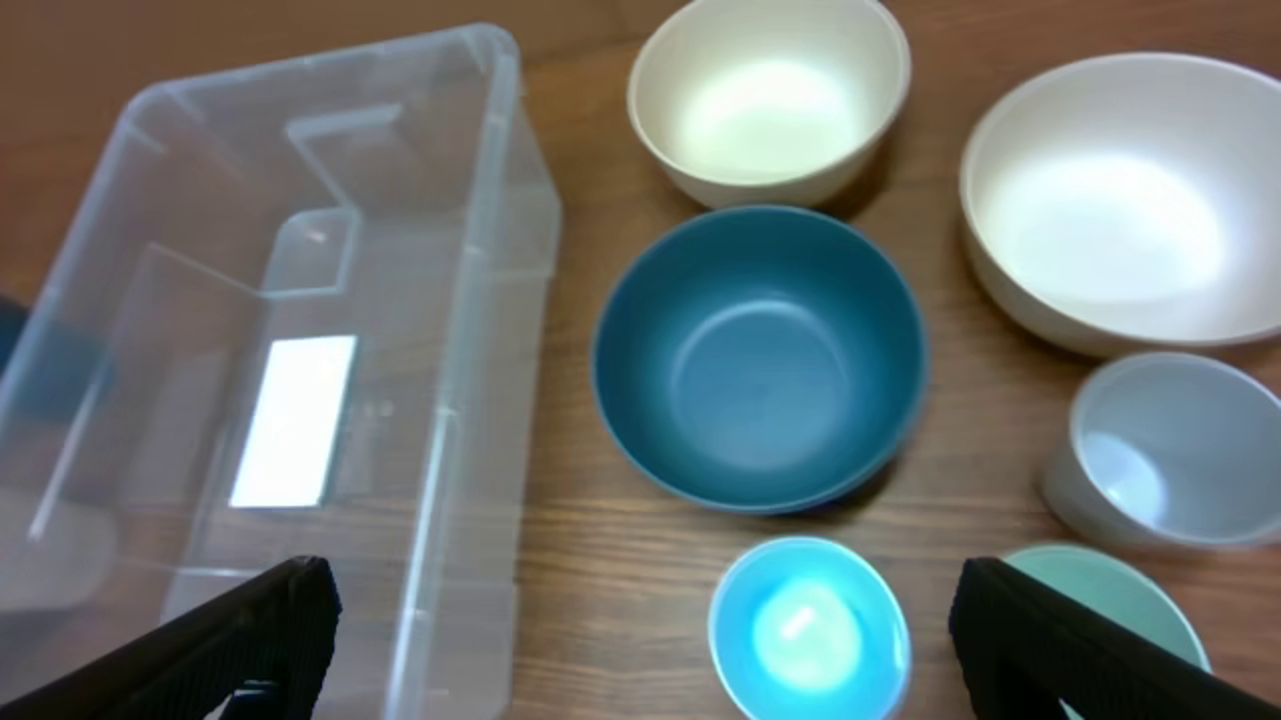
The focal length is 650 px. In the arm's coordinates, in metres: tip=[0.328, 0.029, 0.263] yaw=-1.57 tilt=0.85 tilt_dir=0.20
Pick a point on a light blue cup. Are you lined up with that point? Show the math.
Light blue cup: at (805, 625)
Going straight down, the gripper lands at: (747, 623)
Offset right in the image ~ 0.028 m
Offset up in the image ~ 0.000 m
Image right, in the arm's axes = (cos(yaw), sin(yaw)) = (cos(-1.57), sin(-1.57)) = (0.001, -1.000)
Image up, in the arm's axes = (-sin(yaw), cos(yaw)) = (1.000, 0.001)
Move = offset right * image right + offset up * image up = 0.028 * (0.001, -1.000) + 0.000 * (1.000, 0.001) = (0.000, -0.028) m
New position = tip + move = (0.328, 0.029) + (0.000, -0.028) = (0.328, 0.001) m
Distance to move = sqrt(0.000**2 + (-0.028)**2) = 0.028 m
Lined up (within 0.02 m)? 0.028 >= 0.02, so no
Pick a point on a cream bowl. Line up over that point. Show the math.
Cream bowl: at (767, 99)
Going straight down, the gripper lands at: (747, 623)
Offset right in the image ~ 0.034 m
Offset up in the image ~ 0.350 m
Image right, in the arm's axes = (cos(yaw), sin(yaw)) = (cos(-1.57), sin(-1.57)) = (0.001, -1.000)
Image up, in the arm's axes = (-sin(yaw), cos(yaw)) = (1.000, 0.001)
Move = offset right * image right + offset up * image up = 0.034 * (0.001, -1.000) + 0.350 * (1.000, 0.001) = (0.350, -0.034) m
New position = tip + move = (0.328, 0.029) + (0.350, -0.034) = (0.678, -0.005) m
Distance to move = sqrt(0.350**2 + (-0.034)**2) = 0.352 m
Lined up before moving (within 0.02 m)? 0.352 >= 0.02, so no
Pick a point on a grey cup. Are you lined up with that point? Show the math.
Grey cup: at (1173, 451)
Going straight down, the gripper lands at: (747, 623)
Offset right in the image ~ 0.203 m
Offset up in the image ~ 0.075 m
Image right, in the arm's axes = (cos(yaw), sin(yaw)) = (cos(-1.57), sin(-1.57)) = (0.001, -1.000)
Image up, in the arm's axes = (-sin(yaw), cos(yaw)) = (1.000, 0.001)
Move = offset right * image right + offset up * image up = 0.203 * (0.001, -1.000) + 0.075 * (1.000, 0.001) = (0.075, -0.203) m
New position = tip + move = (0.328, 0.029) + (0.075, -0.203) = (0.403, -0.174) m
Distance to move = sqrt(0.075**2 + (-0.203)**2) = 0.216 m
Lined up (within 0.02 m)? 0.216 >= 0.02, so no
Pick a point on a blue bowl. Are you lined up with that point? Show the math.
Blue bowl: at (761, 361)
Going straight down, the gripper lands at: (747, 623)
Offset right in the image ~ 0.015 m
Offset up in the image ~ 0.147 m
Image right, in the arm's axes = (cos(yaw), sin(yaw)) = (cos(-1.57), sin(-1.57)) = (0.001, -1.000)
Image up, in the arm's axes = (-sin(yaw), cos(yaw)) = (1.000, 0.001)
Move = offset right * image right + offset up * image up = 0.015 * (0.001, -1.000) + 0.147 * (1.000, 0.001) = (0.147, -0.015) m
New position = tip + move = (0.328, 0.029) + (0.147, -0.015) = (0.475, 0.014) m
Distance to move = sqrt(0.147**2 + (-0.015)**2) = 0.148 m
Lined up (within 0.02 m)? 0.148 >= 0.02, so no
